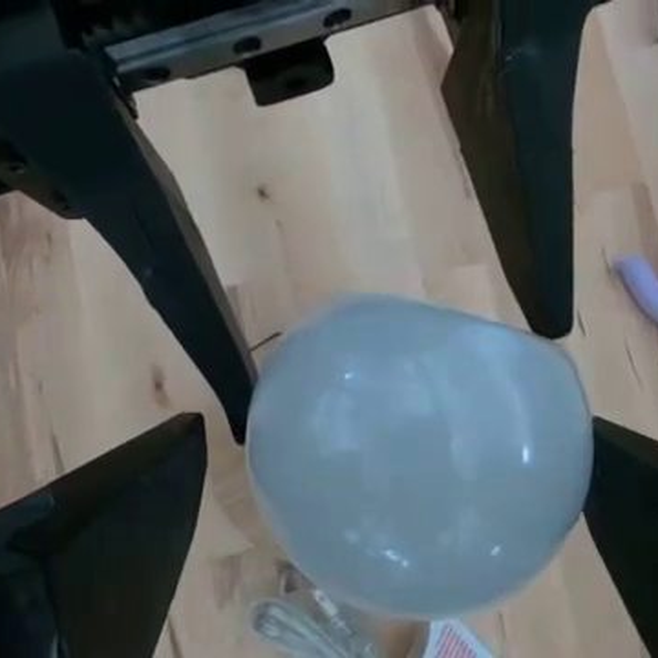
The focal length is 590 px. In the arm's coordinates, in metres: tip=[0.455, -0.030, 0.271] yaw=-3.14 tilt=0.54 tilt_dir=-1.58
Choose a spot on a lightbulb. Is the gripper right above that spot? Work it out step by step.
Lightbulb: pixel (413, 459)
Going straight down, the gripper lands at: (391, 430)
Error right in the image: about 0.001 m
Error up in the image: about -0.004 m
Image right, in the arm's axes = (cos(yaw), sin(yaw)) = (cos(-3.14), sin(-3.14)) = (-1.000, -0.002)
Image up, in the arm's axes = (-sin(yaw), cos(yaw)) = (0.002, -1.000)
Move = error right * image right + error up * image up = 0.001 * (-1.000, -0.002) + (-0.004) * (0.002, -1.000) = (-0.001, 0.004) m
New position = tip + move = (0.455, -0.030) + (-0.001, 0.004) = (0.454, -0.026) m
Distance to move = sqrt((-0.001)^2 + 0.004^2) = 0.004 m
Lined up (within 0.02 m)? 0.004 < 0.02, so yes
